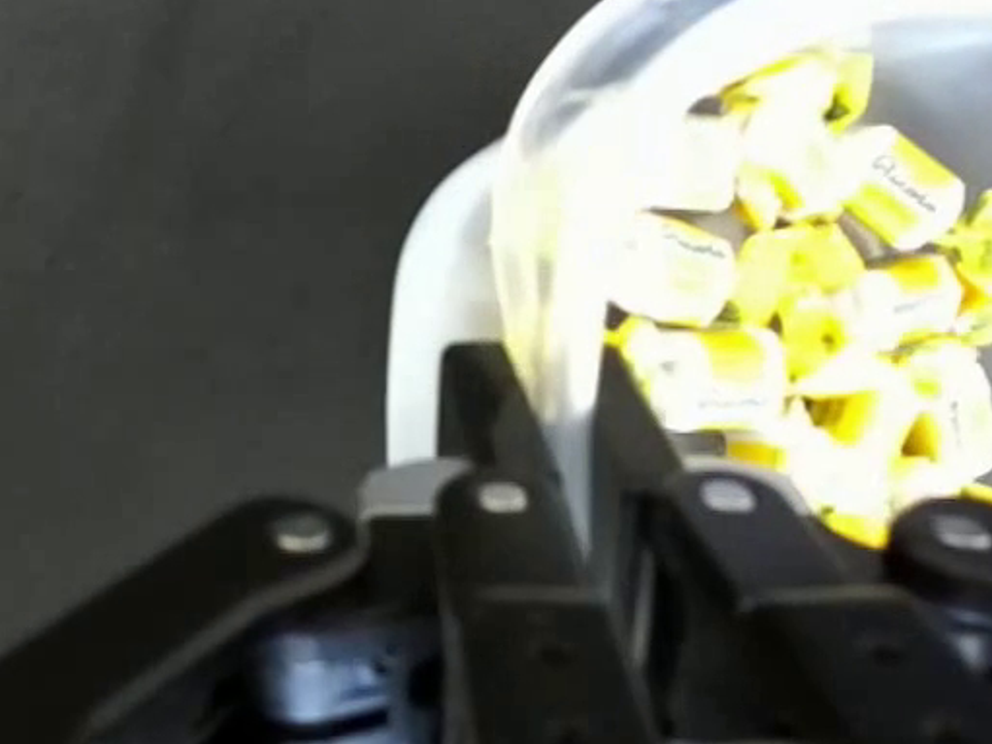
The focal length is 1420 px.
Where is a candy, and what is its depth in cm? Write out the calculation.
Location: (678, 261)
Edges: (663, 321), (689, 219)
Apparent size = √((689 − 663)² + (321 − 219)²) = 105 px
Physical size ≈ 1.5 cm
Depth = focal length × physical size / apparent size = 1420 × 1.5 / 105 = 20.3 cm
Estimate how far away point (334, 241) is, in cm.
26.7
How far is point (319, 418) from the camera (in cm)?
27.3
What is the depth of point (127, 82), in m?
0.26
